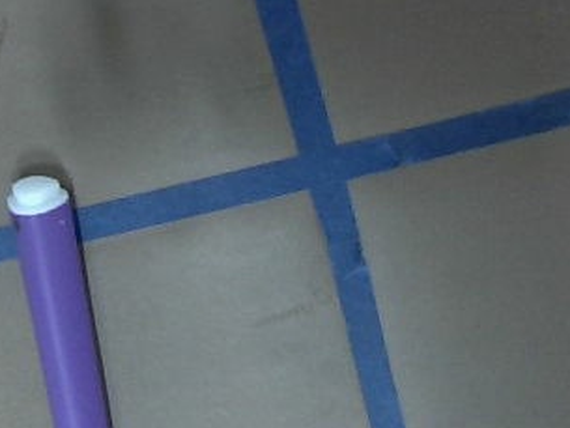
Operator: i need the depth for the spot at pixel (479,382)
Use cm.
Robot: 25.7 centimetres
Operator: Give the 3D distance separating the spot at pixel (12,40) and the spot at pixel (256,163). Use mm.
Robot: 68 millimetres
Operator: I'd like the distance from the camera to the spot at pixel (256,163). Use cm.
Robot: 22.6 centimetres
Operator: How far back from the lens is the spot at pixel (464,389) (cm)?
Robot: 25.7 centimetres
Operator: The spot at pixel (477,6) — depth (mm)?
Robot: 212 millimetres
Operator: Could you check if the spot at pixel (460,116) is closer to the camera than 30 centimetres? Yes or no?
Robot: yes
